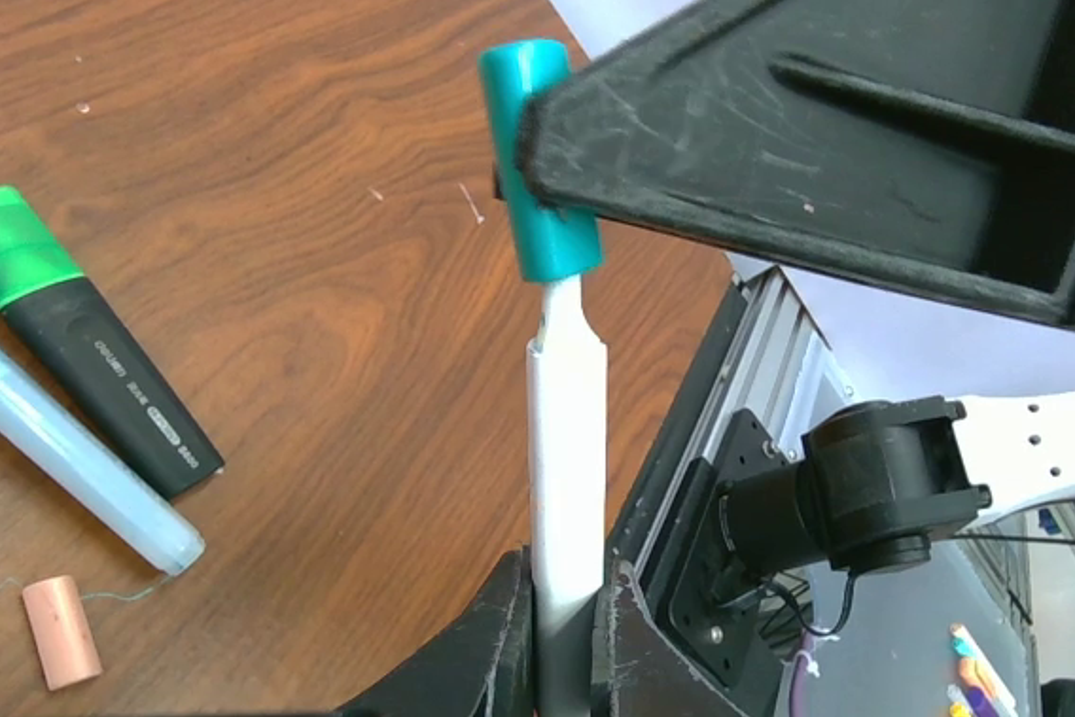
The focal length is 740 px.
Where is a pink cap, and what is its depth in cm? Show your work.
Location: (70, 661)
Edge pixels: (45, 580), (76, 681)
Size in the image = √((76 − 45)² + (681 − 580)²) = 106 px
Real size ≈ 3.0 cm
Distance from the camera = focal length × real size / size in the image = 740 × 3.0 / 106 = 20.9 cm
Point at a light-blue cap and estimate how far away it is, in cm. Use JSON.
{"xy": [557, 244], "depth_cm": 9.8}
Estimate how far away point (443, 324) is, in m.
0.360
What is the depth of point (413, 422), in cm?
32.8
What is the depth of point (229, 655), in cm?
24.4
